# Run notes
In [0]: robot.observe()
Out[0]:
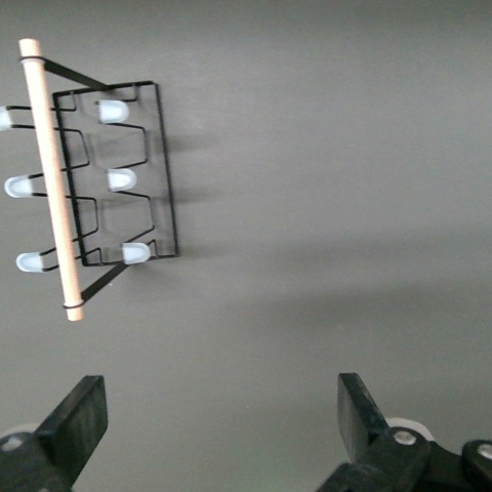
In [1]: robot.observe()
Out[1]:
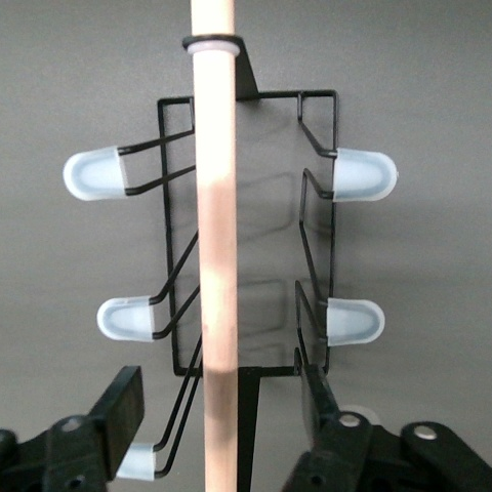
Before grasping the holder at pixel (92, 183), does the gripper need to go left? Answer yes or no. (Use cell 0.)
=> yes
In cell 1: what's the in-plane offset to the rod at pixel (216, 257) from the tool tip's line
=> Roughly 1 mm to the left and 62 mm up.
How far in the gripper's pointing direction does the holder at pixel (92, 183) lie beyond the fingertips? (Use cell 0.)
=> Roughly 375 mm ahead of the tips.
